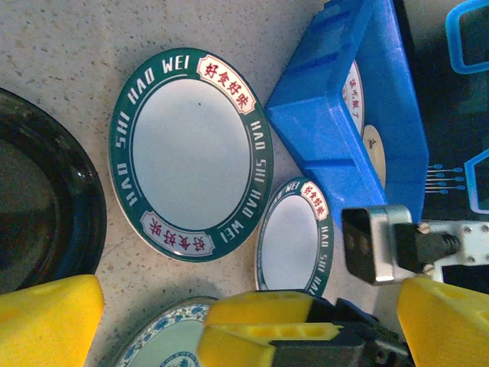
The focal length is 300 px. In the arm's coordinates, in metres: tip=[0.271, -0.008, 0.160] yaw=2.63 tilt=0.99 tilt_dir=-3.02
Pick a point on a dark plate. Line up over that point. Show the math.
Dark plate: pixel (53, 215)
Spot straight below the gripper: (78, 244)
Gap right in the image ~ -0.010 m
Gap up in the image ~ 0.017 m
Image right, in the arm's axes = (cos(yaw), sin(yaw)) = (cos(2.63), sin(2.63)) = (-0.872, 0.490)
Image up, in the arm's axes = (-sin(yaw), cos(yaw)) = (-0.490, -0.872)
Move = gap right * image right + gap up * image up = -0.010 * (-0.872, 0.490) + 0.017 * (-0.490, -0.872) = (0.000, -0.020) m
New position = tip + move = (0.271, -0.008) + (0.000, -0.020) = (0.271, -0.028) m
Distance to move = sqrt(0.000**2 + (-0.020)**2) = 0.02000 m
Already lined up (within 0.02 m)? 0.02000 >= 0.02, so no
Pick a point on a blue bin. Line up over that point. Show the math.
Blue bin: pixel (308, 114)
Spot straight below the gripper: (78, 244)
Gap right in the image ~ 0.199 m
Gap up in the image ~ 0.113 m
Image right, in the arm's axes = (cos(yaw), sin(yaw)) = (cos(2.63), sin(2.63)) = (-0.872, 0.490)
Image up, in the arm's axes = (-sin(yaw), cos(yaw)) = (-0.490, -0.872)
Move = gap right * image right + gap up * image up = 0.199 * (-0.872, 0.490) + 0.113 * (-0.490, -0.872) = (-0.229, -0.001) m
New position = tip + move = (0.271, -0.008) + (-0.229, -0.001) = (0.042, -0.009) m
Distance to move = sqrt((-0.229)**2 + (-0.001)**2) = 0.229 m
Already lined up (within 0.02 m)? 0.229 >= 0.02, so no
